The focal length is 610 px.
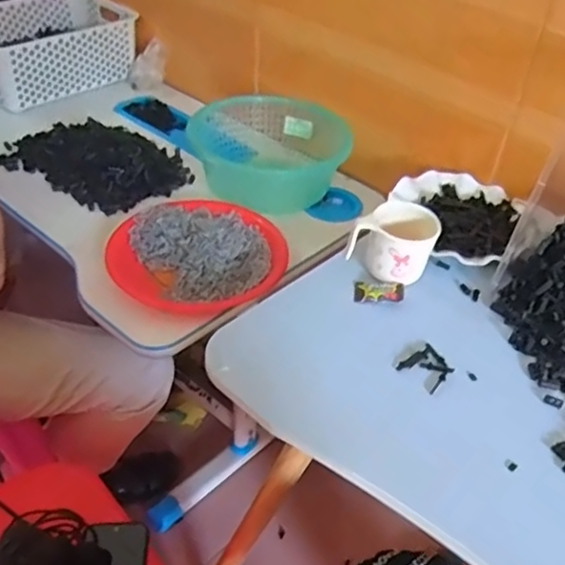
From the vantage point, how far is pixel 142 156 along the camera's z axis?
999mm

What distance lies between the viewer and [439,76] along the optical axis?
0.891m

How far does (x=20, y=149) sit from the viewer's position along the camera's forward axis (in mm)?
1068

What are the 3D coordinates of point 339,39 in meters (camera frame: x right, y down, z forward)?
(0.093, -0.386, 1.026)

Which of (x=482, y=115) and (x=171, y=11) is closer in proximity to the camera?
(x=482, y=115)

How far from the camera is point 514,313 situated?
68.5cm

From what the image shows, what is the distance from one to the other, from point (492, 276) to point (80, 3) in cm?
110.7

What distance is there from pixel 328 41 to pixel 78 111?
0.526 meters

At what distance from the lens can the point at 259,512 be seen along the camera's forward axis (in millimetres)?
873

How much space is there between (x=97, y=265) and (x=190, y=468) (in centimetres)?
68.7

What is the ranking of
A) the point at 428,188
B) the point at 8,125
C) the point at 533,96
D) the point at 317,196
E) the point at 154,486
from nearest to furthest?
the point at 533,96 < the point at 428,188 < the point at 317,196 < the point at 8,125 < the point at 154,486

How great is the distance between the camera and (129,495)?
4.213 feet

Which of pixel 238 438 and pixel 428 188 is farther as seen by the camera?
pixel 238 438

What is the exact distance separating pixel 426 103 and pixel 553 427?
0.534 m

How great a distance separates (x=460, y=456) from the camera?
0.548 meters

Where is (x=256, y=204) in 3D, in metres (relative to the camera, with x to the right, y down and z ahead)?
(-0.039, -0.116, 0.954)

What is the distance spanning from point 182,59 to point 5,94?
0.334 meters

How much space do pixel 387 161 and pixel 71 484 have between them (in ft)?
2.247

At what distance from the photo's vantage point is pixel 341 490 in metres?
1.245

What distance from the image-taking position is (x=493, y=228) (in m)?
0.777

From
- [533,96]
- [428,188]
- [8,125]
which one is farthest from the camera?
[8,125]

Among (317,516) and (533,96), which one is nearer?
(533,96)

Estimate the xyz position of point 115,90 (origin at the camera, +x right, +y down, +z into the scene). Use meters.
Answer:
(-0.330, -0.375, 1.266)
